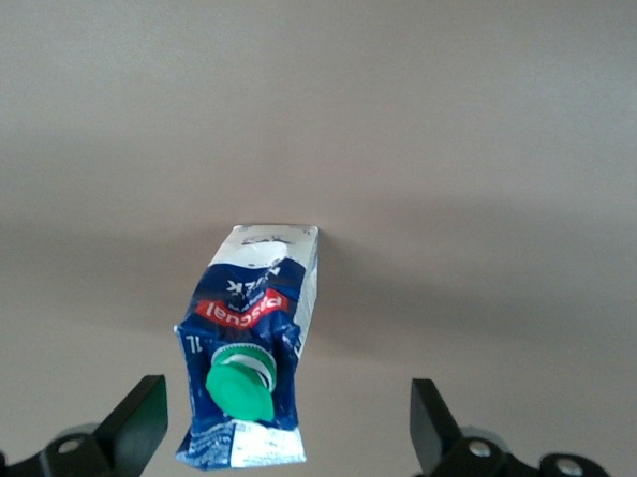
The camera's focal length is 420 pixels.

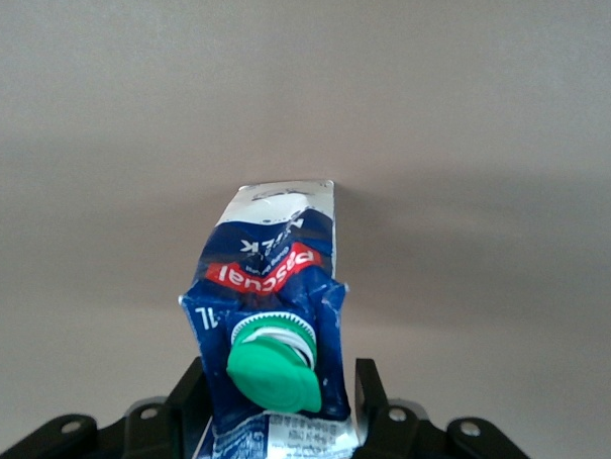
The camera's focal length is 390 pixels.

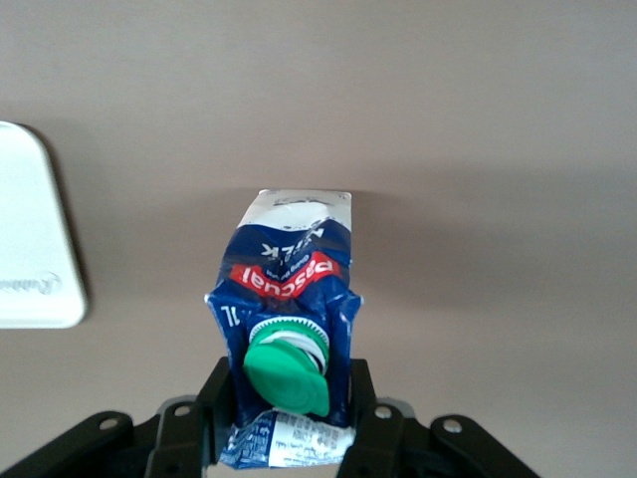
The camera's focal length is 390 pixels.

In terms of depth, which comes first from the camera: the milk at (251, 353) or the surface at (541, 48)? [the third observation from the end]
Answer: the milk at (251, 353)
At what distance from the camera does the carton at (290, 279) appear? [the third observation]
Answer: 163 mm
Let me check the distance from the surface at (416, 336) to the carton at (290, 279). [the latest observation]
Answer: 291 mm
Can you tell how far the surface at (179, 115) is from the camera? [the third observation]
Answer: 353 mm
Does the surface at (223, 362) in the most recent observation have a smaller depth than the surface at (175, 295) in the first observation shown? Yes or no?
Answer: yes
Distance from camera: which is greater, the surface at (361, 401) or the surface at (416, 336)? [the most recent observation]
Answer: the surface at (416, 336)
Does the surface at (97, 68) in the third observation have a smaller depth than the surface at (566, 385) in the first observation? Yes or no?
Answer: yes
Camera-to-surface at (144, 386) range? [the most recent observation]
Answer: 459 mm
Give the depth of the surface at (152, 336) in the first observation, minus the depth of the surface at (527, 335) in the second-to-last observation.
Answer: 63 mm
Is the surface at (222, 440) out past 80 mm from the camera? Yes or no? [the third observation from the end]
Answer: yes
